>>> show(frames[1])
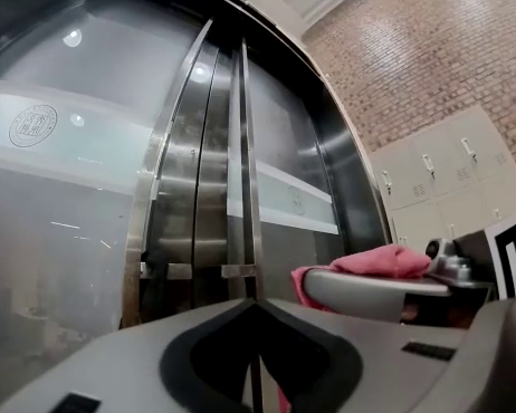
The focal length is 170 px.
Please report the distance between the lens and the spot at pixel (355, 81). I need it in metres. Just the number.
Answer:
1.60
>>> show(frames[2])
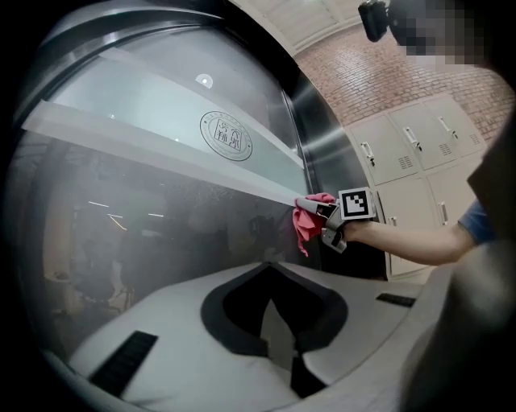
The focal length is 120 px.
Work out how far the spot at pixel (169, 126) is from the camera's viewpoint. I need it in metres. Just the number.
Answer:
0.14
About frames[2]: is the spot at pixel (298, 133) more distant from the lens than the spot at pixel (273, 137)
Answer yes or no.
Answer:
Yes.
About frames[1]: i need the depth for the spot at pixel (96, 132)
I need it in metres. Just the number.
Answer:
0.27
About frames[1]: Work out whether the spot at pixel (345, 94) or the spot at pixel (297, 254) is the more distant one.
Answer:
spot at pixel (345, 94)
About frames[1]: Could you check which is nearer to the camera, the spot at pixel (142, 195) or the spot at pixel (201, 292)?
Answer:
spot at pixel (142, 195)
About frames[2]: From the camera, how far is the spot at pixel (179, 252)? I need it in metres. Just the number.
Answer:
0.13
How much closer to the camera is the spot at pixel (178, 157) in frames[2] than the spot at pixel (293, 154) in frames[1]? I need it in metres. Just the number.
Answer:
0.69
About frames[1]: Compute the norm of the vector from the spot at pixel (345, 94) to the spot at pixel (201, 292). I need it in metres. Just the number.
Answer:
2.33
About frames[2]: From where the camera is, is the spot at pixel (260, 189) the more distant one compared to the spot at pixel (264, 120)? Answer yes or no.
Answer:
No.
